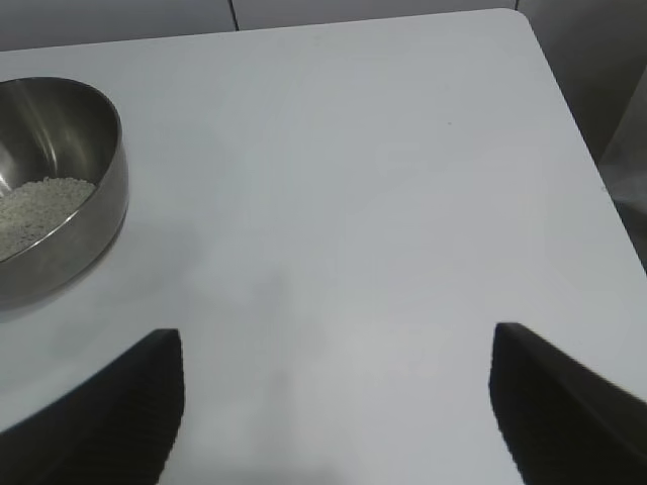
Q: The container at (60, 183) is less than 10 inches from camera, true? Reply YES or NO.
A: NO
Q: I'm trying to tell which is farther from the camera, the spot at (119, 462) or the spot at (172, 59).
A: The spot at (172, 59), I'd say.
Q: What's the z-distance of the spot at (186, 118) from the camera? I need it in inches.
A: Looks like 21.4 inches.
